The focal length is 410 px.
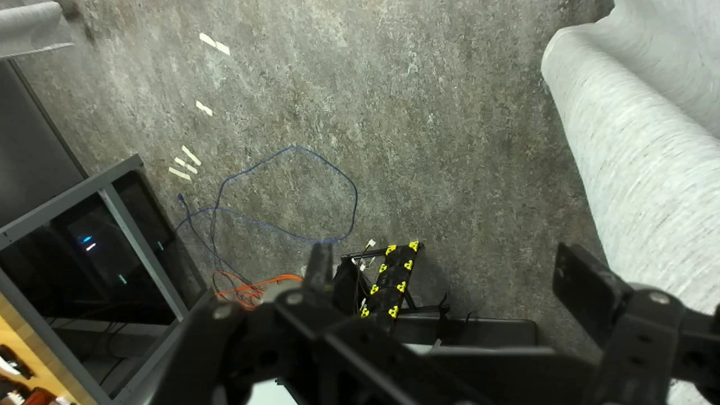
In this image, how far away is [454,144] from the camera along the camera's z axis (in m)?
1.425

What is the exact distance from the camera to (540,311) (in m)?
1.677

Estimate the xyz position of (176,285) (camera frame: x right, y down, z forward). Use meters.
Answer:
(-1.016, 0.450, 2.266)

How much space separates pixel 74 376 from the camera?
1.663 meters

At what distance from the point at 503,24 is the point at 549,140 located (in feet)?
1.275

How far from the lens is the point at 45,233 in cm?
180.1

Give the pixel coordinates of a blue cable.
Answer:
(354,194)

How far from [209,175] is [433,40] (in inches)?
46.10

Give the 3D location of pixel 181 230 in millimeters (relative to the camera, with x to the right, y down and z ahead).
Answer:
(-947, 145, 2173)

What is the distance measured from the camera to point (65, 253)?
1.834m

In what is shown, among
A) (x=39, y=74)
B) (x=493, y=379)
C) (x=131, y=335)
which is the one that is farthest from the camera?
(x=131, y=335)

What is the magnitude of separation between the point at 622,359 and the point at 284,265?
79.88 inches

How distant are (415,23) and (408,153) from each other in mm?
440

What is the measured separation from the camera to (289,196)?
179.8 cm

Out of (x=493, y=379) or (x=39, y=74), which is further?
(x=39, y=74)

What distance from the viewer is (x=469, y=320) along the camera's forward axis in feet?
5.782

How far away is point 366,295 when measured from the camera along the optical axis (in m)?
1.589

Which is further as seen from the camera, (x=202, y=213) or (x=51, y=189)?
(x=51, y=189)
